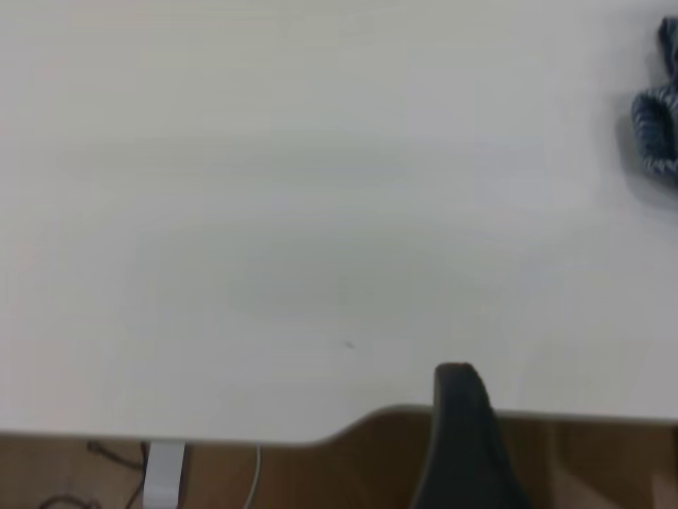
The distance between the lens and the spot at pixel (427, 340) is 411 mm.
The spot at pixel (109, 100) appears at a camera distance of 485 mm.
The z-distance from the camera to the spot at pixel (550, 107) is 475 mm.
The distance from the camera to the spot at pixel (251, 100) is 483 mm.
From the spot at pixel (540, 355) to the spot at pixel (550, 107) it is 186 mm.
Measured point to point, the spot at pixel (257, 352) and the spot at pixel (251, 100) are 193 mm apart.
